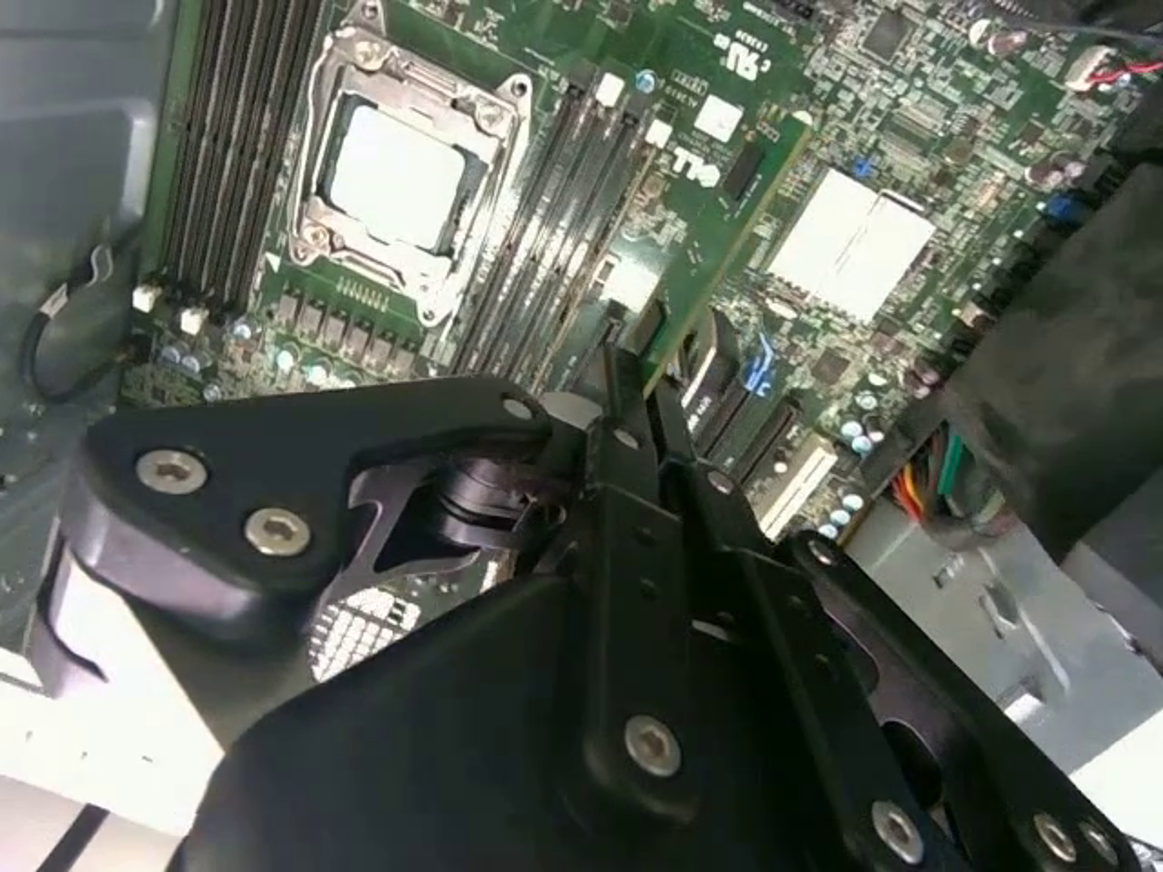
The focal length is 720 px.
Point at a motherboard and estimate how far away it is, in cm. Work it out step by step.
Pixel: (422, 189)
Edges: (159, 149), (987, 289)
Size in pixels = sqrt((987 - 159)**2 + (289 - 149)**2) = 840 px
Physical size ~ 31.8 cm
Distance = focal length * physical size / size in pixels = 720 * 31.8 / 840 = 27.3 cm
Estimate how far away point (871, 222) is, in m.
0.251
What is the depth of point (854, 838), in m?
0.062
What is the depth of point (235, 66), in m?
0.251
